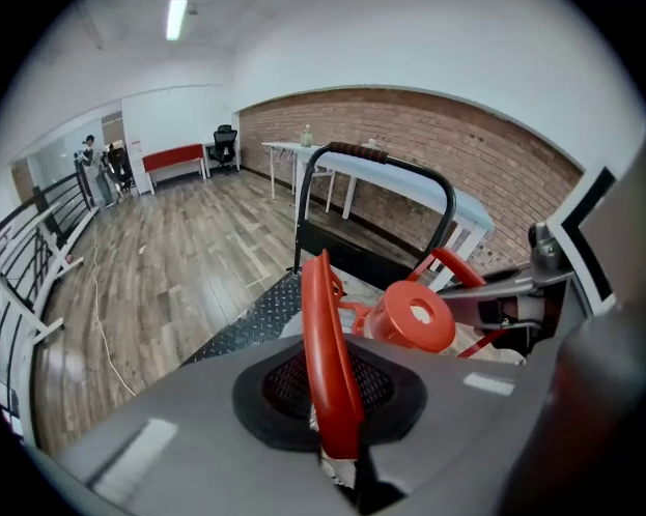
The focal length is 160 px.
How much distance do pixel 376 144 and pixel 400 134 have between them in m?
0.24

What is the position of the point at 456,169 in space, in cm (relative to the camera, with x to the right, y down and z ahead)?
(101.6, -67.1, 86.9)

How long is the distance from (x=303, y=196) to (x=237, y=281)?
29.05 inches

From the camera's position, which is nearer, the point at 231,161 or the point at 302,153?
the point at 302,153

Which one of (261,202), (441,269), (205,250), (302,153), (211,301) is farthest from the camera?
(261,202)

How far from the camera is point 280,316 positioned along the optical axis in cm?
65.9

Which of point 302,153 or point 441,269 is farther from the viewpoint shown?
point 441,269

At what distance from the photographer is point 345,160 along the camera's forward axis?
2.414ft

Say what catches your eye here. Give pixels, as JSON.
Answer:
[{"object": "cap", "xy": [417, 315]}]

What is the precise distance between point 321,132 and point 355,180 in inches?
30.00

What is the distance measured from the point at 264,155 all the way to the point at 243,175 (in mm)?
706

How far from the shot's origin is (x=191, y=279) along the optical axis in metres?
0.89

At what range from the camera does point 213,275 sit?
0.95 m

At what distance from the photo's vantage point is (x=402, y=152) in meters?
1.10

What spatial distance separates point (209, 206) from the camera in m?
1.68

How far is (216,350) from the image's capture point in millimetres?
492

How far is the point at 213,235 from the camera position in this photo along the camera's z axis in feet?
4.14

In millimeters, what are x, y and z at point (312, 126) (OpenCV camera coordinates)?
(-127, -1626, 1584)
